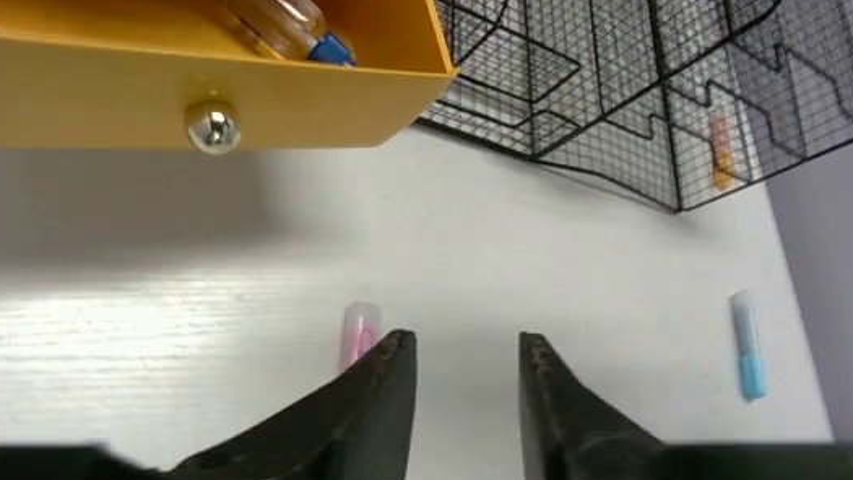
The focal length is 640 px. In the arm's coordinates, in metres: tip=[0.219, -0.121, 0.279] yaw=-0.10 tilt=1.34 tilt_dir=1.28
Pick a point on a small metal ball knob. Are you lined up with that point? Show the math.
Small metal ball knob: pixel (213, 129)
Spot straight below the gripper: (172, 449)
Error right in the picture ~ -0.039 m (as if seen from straight overhead; perspective puts the point's pixel right of the landing spot)
Error up in the picture ~ 0.114 m
Picture right, in the arm's axes = (cos(yaw), sin(yaw)) = (cos(-0.10), sin(-0.10)) = (0.995, -0.100)
Picture up, in the arm's axes = (-sin(yaw), cos(yaw)) = (0.100, 0.995)
Move = error right * picture right + error up * picture up = -0.039 * (0.995, -0.100) + 0.114 * (0.100, 0.995) = (-0.027, 0.117) m
Target = tip + move = (0.219, -0.121) + (-0.027, 0.117) = (0.192, -0.004) m
Distance to move = sqrt((-0.027)**2 + 0.117**2) = 0.120 m
Lined up (within 0.02 m)? 0.120 >= 0.02, so no
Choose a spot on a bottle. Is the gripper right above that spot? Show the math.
Bottle: pixel (267, 12)
Spot straight below the gripper: (172, 449)
Error right in the picture ~ -0.021 m (as if seen from straight overhead; perspective puts the point's pixel right of the landing spot)
Error up in the picture ~ 0.200 m
Picture right, in the arm's axes = (cos(yaw), sin(yaw)) = (cos(-0.10), sin(-0.10)) = (0.995, -0.100)
Picture up, in the arm's axes = (-sin(yaw), cos(yaw)) = (0.100, 0.995)
Move = error right * picture right + error up * picture up = -0.021 * (0.995, -0.100) + 0.200 * (0.100, 0.995) = (-0.001, 0.201) m
Target = tip + move = (0.219, -0.121) + (-0.001, 0.201) = (0.218, 0.080) m
Distance to move = sqrt((-0.001)**2 + 0.201**2) = 0.201 m
Lined up (within 0.02 m)? 0.201 >= 0.02, so no
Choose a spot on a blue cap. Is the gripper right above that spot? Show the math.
Blue cap: pixel (332, 49)
Spot straight below the gripper: (172, 449)
Error right in the picture ~ 0.013 m
Error up in the picture ~ 0.191 m
Picture right, in the arm's axes = (cos(yaw), sin(yaw)) = (cos(-0.10), sin(-0.10)) = (0.995, -0.100)
Picture up, in the arm's axes = (-sin(yaw), cos(yaw)) = (0.100, 0.995)
Move = error right * picture right + error up * picture up = 0.013 * (0.995, -0.100) + 0.191 * (0.100, 0.995) = (0.032, 0.189) m
Target = tip + move = (0.219, -0.121) + (0.032, 0.189) = (0.251, 0.068) m
Distance to move = sqrt(0.032**2 + 0.189**2) = 0.192 m
Lined up (within 0.02 m)? 0.192 >= 0.02, so no
